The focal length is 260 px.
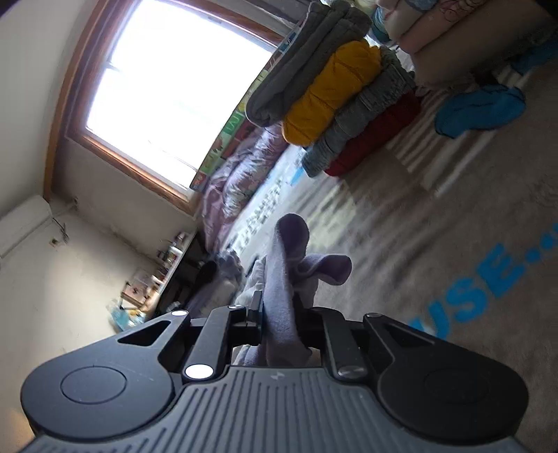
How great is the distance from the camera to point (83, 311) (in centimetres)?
156.5

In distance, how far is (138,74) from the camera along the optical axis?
1538 mm

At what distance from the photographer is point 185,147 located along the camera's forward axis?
1837mm

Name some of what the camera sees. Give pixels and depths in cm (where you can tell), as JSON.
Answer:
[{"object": "blue garment", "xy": [481, 108], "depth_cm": 15.6}, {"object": "lilac garment", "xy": [286, 265]}, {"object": "blanket", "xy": [436, 227], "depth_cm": 16.4}]

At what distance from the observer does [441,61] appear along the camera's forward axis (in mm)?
176

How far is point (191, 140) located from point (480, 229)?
6.493 ft

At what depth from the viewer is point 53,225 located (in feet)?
5.923

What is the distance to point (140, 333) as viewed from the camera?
71 mm

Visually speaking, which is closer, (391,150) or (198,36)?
(391,150)

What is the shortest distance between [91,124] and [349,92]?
7.965ft

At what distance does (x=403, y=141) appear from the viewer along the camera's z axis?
0.889ft

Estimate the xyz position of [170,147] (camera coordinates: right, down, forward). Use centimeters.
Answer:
(-82.8, -69.2, 184.3)

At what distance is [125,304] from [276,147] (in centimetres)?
167.5

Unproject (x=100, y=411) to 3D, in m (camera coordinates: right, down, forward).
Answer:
(-0.036, 0.036, 0.035)

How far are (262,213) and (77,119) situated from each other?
2.125 meters

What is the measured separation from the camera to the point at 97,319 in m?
1.601

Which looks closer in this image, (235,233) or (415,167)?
(415,167)

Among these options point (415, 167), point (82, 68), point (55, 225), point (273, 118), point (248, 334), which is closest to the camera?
point (248, 334)
